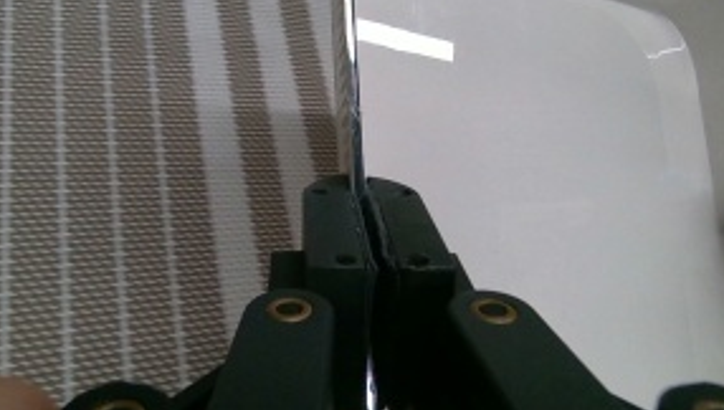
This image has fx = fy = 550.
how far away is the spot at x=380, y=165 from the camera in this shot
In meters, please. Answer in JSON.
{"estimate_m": 0.128}
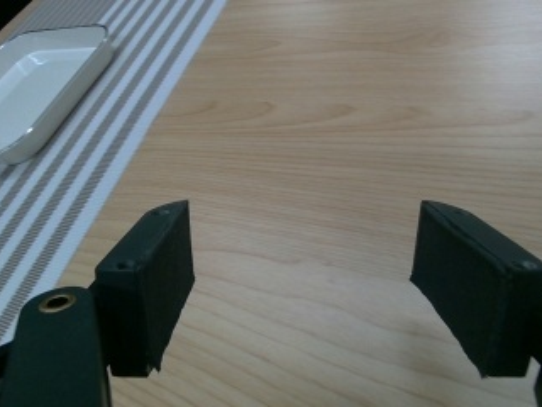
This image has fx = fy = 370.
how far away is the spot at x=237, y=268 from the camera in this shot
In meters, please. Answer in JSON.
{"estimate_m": 0.171}
